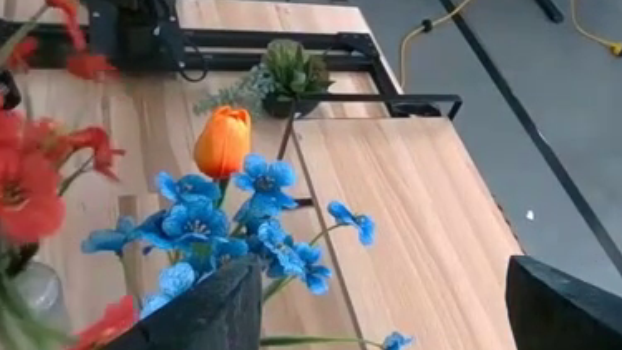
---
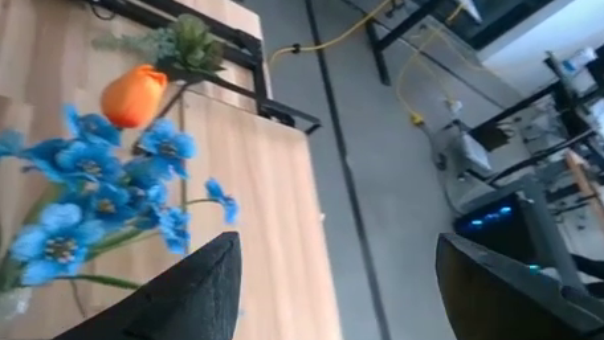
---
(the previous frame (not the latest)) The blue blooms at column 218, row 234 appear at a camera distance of 28.0 centimeters.
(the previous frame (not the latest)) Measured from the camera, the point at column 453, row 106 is 63.6 centimeters away.
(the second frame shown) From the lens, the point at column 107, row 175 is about 22.8 centimeters away.
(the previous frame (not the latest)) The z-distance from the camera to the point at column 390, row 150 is 57.8 centimeters.
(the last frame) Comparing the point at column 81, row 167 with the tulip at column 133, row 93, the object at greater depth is the tulip at column 133, row 93.
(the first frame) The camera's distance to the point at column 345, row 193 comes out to 52.3 centimeters.
